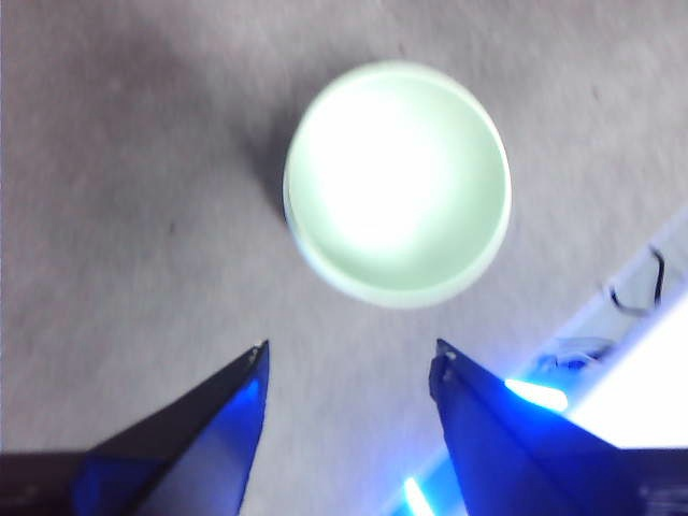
Query: Sideways adjustment for the top green bowl at <398, 183>? Give it in centimetres.
Result: About 4 cm to the right, I think.
Query: How much more forward travel do the fingers need to be level with the top green bowl at <398, 183>? Give it in centimetres.
Result: About 25 cm, forward only.
